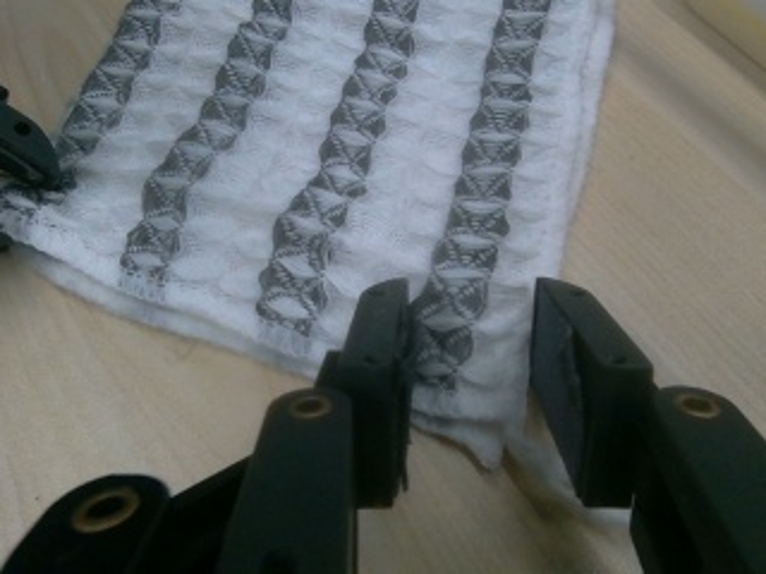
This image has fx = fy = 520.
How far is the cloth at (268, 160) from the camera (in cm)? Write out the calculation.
Physical size ≈ 13.4 cm
Edge pixels: (70, 110), (564, 236)
Size in pixels = √((564 − 70)² + (236 − 110)²) = 510 px
Distance from the camera = focal length × physical size ÷ size in pixels = 520 × 13.4 ÷ 510 = 13.7 cm
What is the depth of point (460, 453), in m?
0.103
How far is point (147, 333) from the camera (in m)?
0.116
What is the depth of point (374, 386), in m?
0.070
